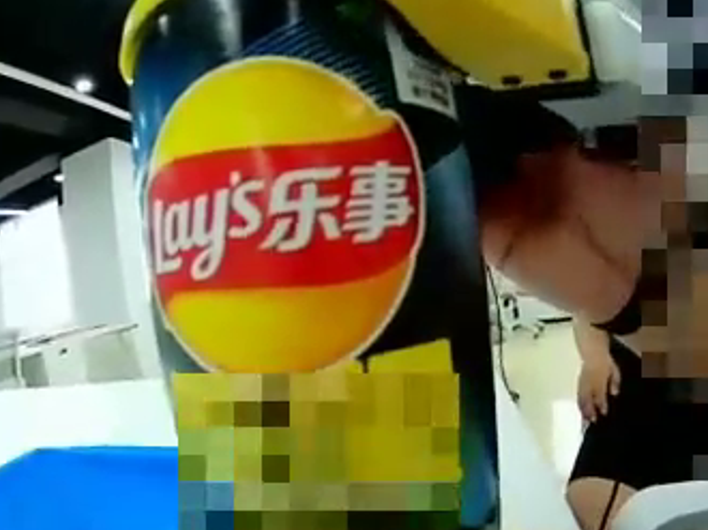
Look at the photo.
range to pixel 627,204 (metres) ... 0.14
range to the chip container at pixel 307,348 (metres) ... 0.06
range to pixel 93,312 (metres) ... 3.67
